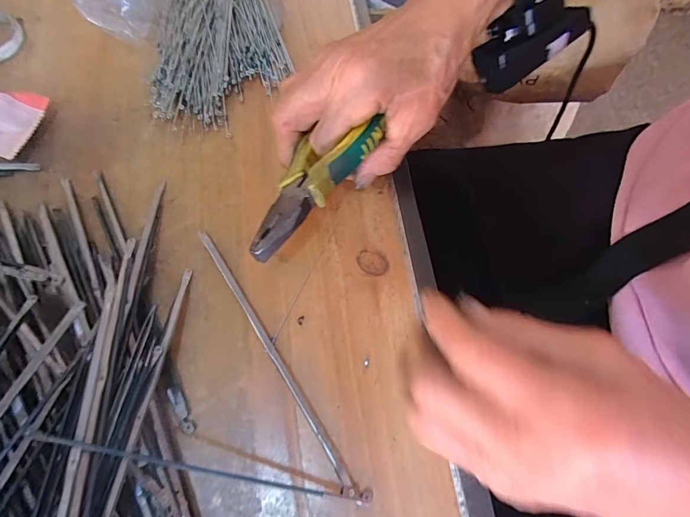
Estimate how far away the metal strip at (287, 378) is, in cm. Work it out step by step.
Edges: (199, 236), (365, 502)
Real span ~ 18.6 cm
Span in pixels = sqrt((365 - 199)**2 + (502 - 236)**2) = 314 px
Focal length ~ 410 px
Depth = focal length * real span / span in pixels = 410 * 18.6 / 314 = 24.3 cm
